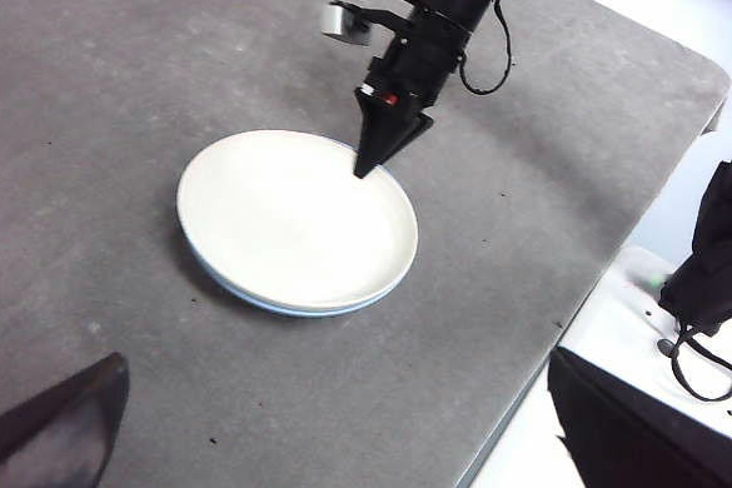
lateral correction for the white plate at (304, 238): Left
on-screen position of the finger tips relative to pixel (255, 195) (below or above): Below
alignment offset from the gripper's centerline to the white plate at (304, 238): 1 in to the left; 5 in down
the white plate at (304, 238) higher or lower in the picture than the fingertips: Higher
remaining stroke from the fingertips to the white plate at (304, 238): 15 in
